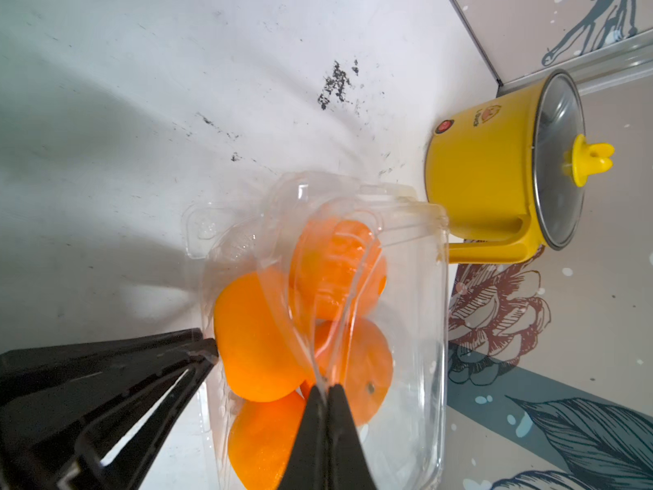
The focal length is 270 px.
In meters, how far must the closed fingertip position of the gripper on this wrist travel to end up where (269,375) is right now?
0.070

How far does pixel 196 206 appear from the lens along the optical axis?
19.5 cm

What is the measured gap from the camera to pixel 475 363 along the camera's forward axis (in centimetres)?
41.4

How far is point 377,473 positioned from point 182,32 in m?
0.377

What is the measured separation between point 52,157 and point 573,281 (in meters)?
0.513

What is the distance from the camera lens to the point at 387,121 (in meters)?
0.305

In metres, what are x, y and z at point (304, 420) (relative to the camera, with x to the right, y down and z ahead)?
(-0.006, 0.045, 0.076)

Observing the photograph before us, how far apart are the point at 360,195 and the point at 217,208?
0.142 metres

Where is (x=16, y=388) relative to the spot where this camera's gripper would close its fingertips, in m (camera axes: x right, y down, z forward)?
(-0.118, 0.001, 0.008)

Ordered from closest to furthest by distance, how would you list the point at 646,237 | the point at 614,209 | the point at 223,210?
1. the point at 223,210
2. the point at 646,237
3. the point at 614,209

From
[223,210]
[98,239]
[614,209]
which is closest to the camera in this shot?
[98,239]

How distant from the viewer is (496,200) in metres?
0.277

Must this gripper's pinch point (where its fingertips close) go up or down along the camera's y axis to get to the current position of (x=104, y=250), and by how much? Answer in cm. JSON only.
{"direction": "up", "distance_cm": 4.7}

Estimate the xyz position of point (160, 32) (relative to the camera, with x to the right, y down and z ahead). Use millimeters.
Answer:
(-108, -129, 177)

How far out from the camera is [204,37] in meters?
0.192

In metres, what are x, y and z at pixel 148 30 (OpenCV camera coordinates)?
(-0.113, -0.127, 0.173)

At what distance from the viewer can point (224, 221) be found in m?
0.207

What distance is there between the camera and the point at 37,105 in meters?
0.146

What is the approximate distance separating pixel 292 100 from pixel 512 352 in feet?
1.342

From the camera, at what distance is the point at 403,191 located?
1.071ft

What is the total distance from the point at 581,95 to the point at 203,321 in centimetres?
60.0

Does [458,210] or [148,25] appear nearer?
[148,25]

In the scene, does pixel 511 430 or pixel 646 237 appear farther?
pixel 511 430

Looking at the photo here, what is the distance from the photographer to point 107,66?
0.162 meters

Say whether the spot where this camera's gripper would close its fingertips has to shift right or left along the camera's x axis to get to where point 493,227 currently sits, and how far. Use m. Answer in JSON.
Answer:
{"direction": "right", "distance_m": 0.179}

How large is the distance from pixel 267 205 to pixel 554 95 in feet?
0.957

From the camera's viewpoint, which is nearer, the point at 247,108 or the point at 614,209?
the point at 247,108
